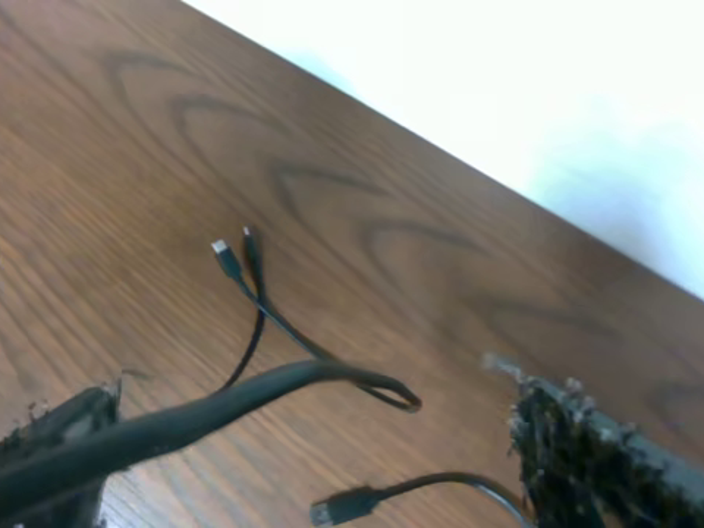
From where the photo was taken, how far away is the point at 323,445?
32.1cm

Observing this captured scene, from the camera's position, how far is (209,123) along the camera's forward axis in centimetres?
40.8

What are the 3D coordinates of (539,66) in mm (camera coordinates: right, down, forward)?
(118, -126, 315)

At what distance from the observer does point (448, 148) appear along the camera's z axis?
1.380 feet

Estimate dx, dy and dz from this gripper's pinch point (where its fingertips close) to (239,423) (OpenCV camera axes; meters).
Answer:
(-0.067, 0.075, 0.225)

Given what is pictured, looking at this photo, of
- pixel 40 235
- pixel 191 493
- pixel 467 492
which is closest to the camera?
pixel 191 493

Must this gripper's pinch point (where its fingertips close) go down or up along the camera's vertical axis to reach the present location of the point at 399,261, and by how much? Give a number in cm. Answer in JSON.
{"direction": "up", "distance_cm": 3.6}

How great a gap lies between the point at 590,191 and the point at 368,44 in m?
0.203

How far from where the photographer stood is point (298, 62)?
1.442 feet

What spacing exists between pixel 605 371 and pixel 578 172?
0.147 meters

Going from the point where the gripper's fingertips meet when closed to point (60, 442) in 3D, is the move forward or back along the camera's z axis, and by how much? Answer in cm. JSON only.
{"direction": "back", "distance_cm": 1.9}

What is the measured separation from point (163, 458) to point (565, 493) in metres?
0.292

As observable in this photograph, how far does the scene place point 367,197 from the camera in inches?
15.66

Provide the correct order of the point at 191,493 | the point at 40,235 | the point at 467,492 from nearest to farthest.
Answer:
the point at 191,493 < the point at 467,492 < the point at 40,235

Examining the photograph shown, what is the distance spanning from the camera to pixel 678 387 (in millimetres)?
366

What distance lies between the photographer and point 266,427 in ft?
1.054

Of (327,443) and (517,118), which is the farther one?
(517,118)

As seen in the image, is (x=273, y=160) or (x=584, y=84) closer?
(x=584, y=84)

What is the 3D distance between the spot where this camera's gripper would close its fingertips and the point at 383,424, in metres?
0.251

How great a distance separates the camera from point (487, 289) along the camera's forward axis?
0.379m

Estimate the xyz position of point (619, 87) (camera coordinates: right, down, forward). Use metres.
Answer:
(0.158, -0.105, 0.298)

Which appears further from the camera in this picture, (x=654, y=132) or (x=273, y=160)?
(x=273, y=160)

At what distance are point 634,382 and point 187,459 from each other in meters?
0.321

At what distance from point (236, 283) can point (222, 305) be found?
20 mm

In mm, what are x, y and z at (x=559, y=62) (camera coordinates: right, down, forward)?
(127, -125, 305)

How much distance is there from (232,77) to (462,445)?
36.4 cm

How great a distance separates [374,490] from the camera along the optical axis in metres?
0.314
